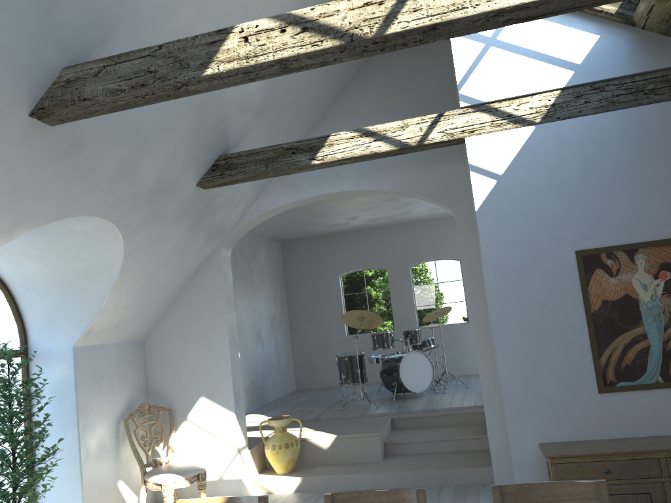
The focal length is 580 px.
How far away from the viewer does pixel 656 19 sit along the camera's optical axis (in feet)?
13.7

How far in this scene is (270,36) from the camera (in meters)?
2.92

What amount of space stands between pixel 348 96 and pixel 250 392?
5.14 m

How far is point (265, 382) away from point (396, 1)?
800 cm

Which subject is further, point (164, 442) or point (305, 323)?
point (305, 323)

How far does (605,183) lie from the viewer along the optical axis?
432cm

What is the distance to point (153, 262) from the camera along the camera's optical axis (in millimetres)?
5496

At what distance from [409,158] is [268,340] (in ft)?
17.7

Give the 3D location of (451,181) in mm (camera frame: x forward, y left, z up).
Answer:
(5859, -1173, 704)

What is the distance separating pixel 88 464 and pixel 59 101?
11.9 ft

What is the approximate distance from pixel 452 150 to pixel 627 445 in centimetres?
313

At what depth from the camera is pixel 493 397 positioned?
5586 mm

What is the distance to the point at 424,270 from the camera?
11.1m

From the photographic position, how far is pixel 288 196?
6.26m

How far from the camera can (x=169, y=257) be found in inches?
223

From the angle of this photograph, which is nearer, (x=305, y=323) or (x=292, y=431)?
(x=292, y=431)

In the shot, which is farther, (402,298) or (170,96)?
(402,298)

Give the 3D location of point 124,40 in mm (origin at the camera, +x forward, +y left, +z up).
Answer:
(3402, 1237, 1237)

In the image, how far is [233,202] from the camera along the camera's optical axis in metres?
5.95

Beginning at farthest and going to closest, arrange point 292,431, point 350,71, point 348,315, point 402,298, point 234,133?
point 402,298 > point 348,315 > point 292,431 > point 350,71 > point 234,133

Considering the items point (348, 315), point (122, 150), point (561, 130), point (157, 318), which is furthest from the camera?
point (348, 315)

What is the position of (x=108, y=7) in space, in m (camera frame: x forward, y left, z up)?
(3.16, 1.24, 1.33)

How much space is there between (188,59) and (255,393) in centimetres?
721
